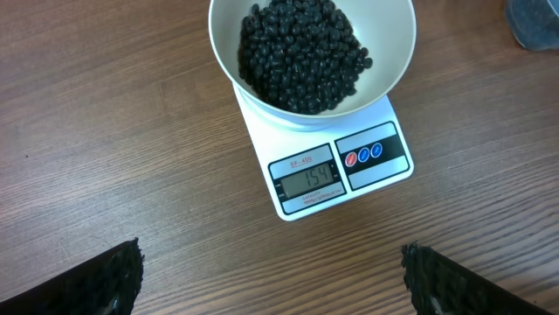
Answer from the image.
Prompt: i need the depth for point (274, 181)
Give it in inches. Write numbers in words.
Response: Eleven inches

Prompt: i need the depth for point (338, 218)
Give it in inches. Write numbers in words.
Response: Twelve inches

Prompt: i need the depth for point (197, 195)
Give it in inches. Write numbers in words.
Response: Twelve inches

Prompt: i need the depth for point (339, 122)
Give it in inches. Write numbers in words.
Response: Twelve inches

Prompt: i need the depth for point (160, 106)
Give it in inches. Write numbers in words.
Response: Thirteen inches

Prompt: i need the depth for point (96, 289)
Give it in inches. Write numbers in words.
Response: Three inches

